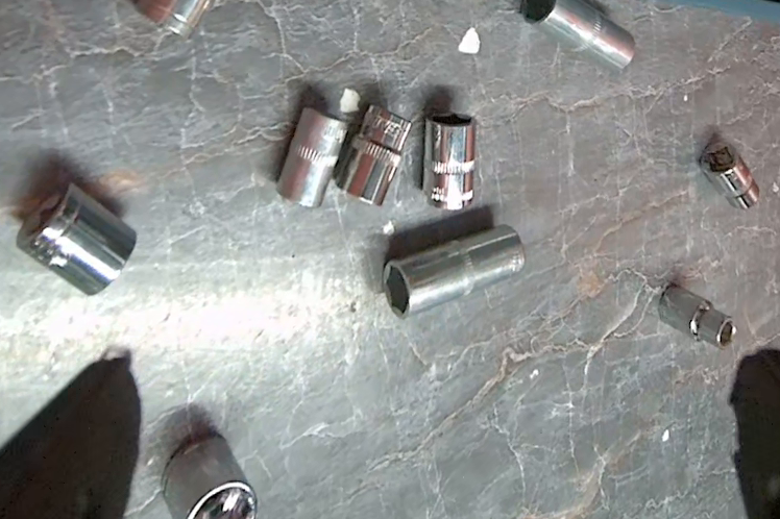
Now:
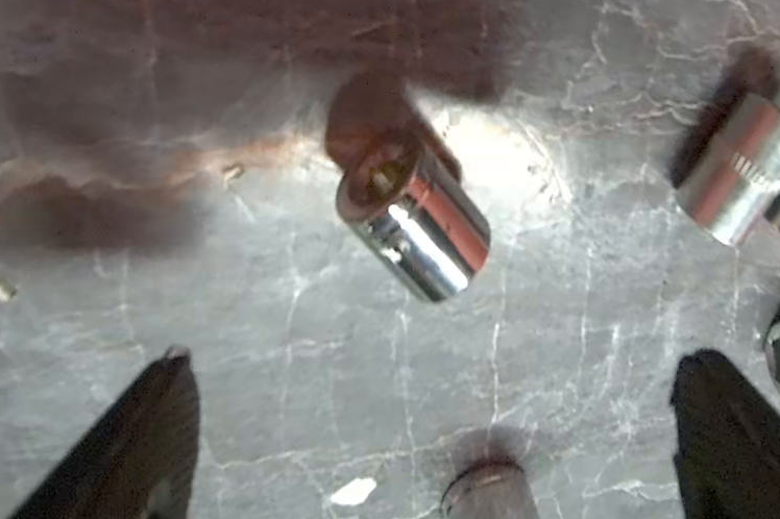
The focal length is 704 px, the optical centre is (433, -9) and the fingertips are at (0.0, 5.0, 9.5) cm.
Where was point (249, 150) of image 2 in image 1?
out of view
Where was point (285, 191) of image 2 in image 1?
out of view
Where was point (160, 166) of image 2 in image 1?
out of view
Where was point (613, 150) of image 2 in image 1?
[227, 169]
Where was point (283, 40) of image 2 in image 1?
out of view
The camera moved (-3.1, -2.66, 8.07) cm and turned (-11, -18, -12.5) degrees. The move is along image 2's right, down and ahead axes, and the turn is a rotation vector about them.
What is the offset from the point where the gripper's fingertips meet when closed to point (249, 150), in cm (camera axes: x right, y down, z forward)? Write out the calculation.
Same point in image 1: out of view, so can't triangulate
Depth by eye ≈ 11.0 cm
Right of the camera ≈ -2.9 cm
Down from the camera ≈ 2.3 cm
Offset = (right, down, depth) - fingertips = (-2.9, 2.3, 11.0) - (0.0, 5.0, 9.5) = (-2.9, -2.7, 1.5) cm
Would the fingertips close on that exact spot? no
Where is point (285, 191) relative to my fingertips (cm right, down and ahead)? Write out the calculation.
Same point in image 1: out of view, so can't triangulate
Depth by eye ≈ 11.4 cm
Right of the camera ≈ -2.4 cm
Down from the camera ≈ 3.0 cm
Offset = (right, down, depth) - fingertips = (-2.4, 3.0, 11.4) - (0.0, 5.0, 9.5) = (-2.4, -2.0, 1.9) cm
Would the fingertips close on that exact spot? no
